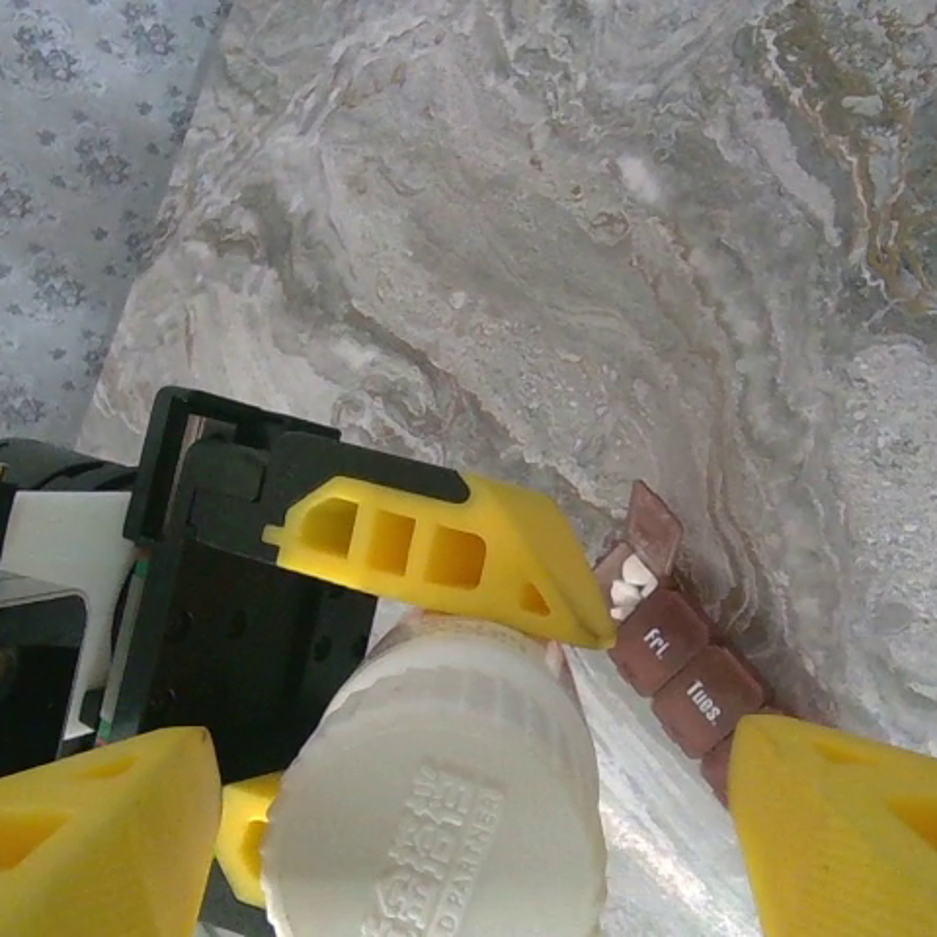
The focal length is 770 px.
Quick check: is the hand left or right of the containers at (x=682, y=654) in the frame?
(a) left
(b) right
(a) left
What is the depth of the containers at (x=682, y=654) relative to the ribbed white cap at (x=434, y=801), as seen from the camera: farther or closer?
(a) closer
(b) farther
(b) farther
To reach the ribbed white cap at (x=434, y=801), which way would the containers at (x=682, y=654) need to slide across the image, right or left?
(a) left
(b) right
(a) left
